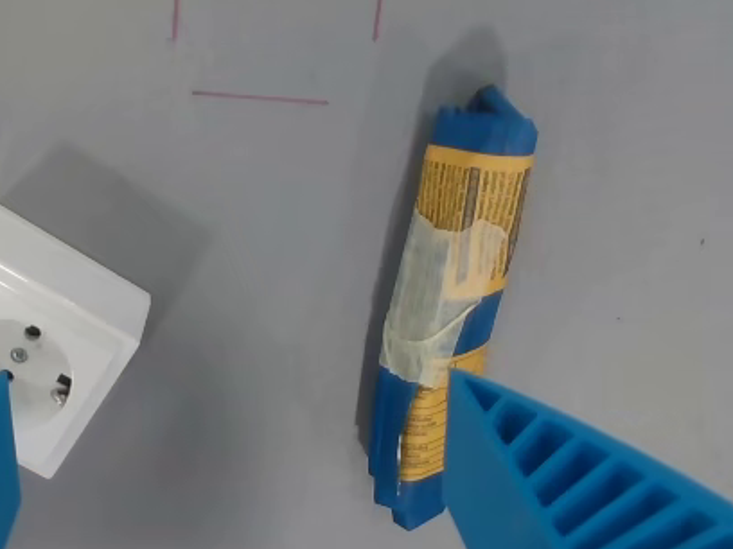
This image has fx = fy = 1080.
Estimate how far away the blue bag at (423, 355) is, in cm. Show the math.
Actual size ≈ 15.1 cm
Edge pixels: (385, 507), (492, 84)
Apparent size = √((492 − 385)² + (507 − 84)²) = 436 px
Distance from the camera = focal length × actual size ÷ apparent size = 1080 × 15.1 ÷ 436 = 37.4 cm
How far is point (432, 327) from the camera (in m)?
0.364
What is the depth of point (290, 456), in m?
0.423
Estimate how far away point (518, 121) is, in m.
0.335
